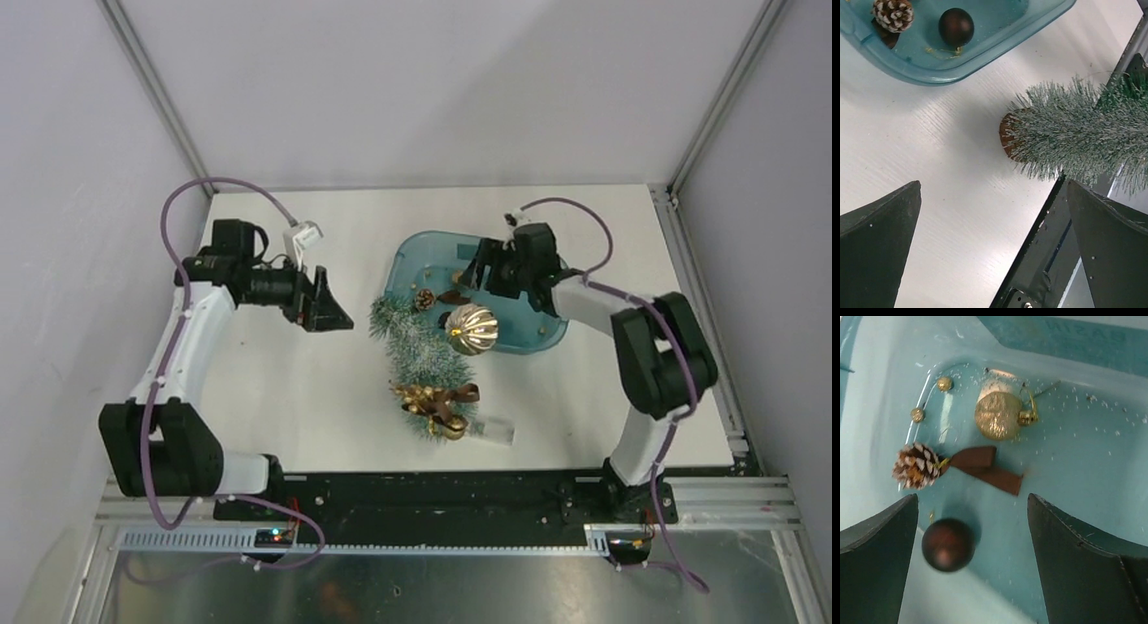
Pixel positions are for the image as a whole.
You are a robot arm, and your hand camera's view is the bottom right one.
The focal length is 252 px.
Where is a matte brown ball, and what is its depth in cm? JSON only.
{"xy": [948, 544], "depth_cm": 20.4}
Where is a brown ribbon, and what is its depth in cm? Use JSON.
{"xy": [991, 472], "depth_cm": 21.4}
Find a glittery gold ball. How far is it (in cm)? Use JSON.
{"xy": [998, 415], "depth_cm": 18.4}
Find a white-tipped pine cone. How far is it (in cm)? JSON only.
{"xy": [917, 465], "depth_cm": 22.5}
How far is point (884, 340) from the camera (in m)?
0.293
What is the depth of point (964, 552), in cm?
20.8
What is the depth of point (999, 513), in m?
0.220
